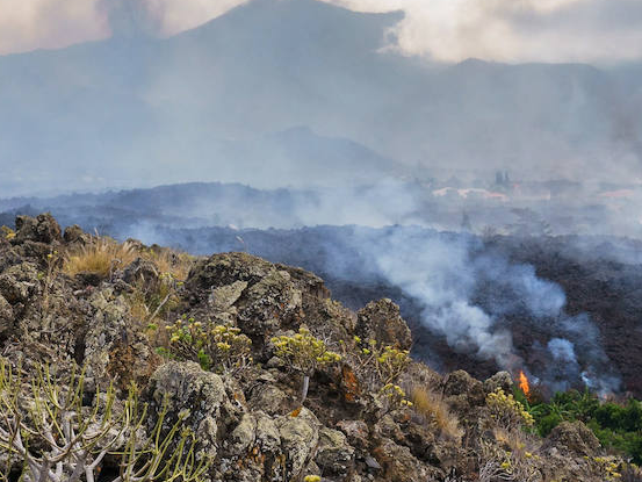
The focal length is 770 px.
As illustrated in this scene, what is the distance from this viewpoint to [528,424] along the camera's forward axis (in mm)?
10111

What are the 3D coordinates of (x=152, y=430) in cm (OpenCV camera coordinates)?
(-103, 114, 471)

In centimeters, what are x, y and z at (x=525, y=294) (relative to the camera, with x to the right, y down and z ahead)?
(1766, 449, 7028)

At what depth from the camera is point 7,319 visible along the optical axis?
21.4 feet

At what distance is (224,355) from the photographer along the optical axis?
21.4ft

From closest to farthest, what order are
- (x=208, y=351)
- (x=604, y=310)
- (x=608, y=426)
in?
(x=208, y=351)
(x=608, y=426)
(x=604, y=310)

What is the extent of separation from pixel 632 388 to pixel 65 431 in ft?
181

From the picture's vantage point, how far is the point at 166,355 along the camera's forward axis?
658 cm

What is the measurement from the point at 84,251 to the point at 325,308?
412 cm

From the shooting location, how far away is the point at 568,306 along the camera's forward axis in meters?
67.5

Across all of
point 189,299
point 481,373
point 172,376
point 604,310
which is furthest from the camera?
point 604,310

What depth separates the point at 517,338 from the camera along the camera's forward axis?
59555mm

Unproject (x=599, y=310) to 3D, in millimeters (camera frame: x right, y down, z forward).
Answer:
(22412, 5456, 65922)

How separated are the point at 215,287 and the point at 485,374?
1810 inches

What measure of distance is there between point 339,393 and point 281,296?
1.44 meters

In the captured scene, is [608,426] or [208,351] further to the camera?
[608,426]

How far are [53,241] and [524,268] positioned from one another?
70.4 metres

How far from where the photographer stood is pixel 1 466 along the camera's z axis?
416 centimetres

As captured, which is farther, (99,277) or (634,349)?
(634,349)

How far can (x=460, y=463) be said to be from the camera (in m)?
7.27

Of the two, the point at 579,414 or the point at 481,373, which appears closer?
the point at 579,414

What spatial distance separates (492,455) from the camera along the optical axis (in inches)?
300

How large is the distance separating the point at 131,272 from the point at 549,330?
186 ft
